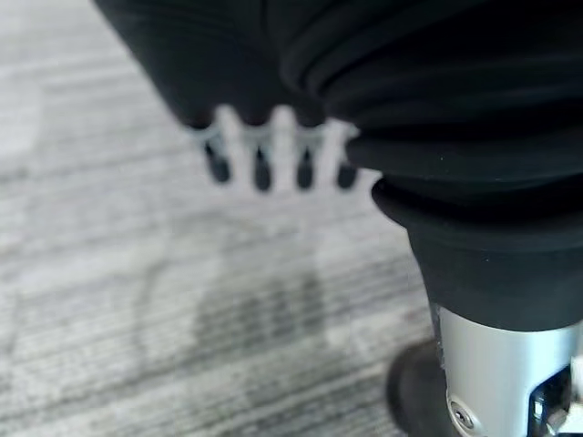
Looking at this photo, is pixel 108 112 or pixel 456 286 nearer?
pixel 456 286

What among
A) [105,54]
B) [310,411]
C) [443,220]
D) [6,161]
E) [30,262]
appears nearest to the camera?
[443,220]

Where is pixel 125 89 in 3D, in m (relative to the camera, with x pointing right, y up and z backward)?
(-0.230, 0.194, -0.382)

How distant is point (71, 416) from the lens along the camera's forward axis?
203 millimetres

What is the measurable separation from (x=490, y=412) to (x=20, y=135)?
496 mm

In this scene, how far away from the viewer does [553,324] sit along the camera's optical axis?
7.0cm

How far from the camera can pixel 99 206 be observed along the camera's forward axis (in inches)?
11.36

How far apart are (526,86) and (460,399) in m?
0.09

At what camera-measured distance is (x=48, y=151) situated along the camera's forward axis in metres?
0.33

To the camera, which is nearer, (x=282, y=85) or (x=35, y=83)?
(x=282, y=85)

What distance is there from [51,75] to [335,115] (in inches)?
20.40

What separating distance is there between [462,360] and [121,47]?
1.876 feet

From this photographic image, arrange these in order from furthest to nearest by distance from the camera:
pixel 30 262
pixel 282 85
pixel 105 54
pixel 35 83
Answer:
pixel 105 54, pixel 35 83, pixel 30 262, pixel 282 85

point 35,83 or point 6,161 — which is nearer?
point 6,161

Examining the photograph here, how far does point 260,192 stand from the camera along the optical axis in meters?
0.29

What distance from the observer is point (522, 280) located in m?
0.07

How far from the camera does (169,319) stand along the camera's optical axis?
233mm

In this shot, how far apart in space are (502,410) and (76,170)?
0.40 m

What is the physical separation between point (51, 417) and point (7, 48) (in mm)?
550

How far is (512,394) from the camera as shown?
8.2 cm

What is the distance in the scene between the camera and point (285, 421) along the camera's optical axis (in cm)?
19.8

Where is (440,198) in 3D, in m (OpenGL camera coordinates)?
(0.034, 0.009, -0.068)

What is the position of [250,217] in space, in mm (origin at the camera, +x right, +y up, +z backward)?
(-45, 17, -276)
